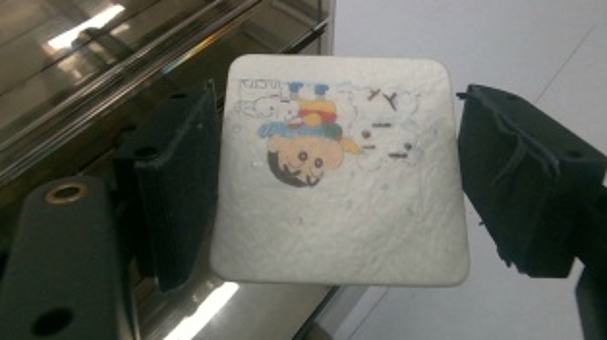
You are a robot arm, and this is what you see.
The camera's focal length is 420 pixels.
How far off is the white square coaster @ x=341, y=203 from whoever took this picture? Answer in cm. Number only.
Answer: 8.7
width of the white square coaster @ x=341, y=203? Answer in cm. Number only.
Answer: 5.1
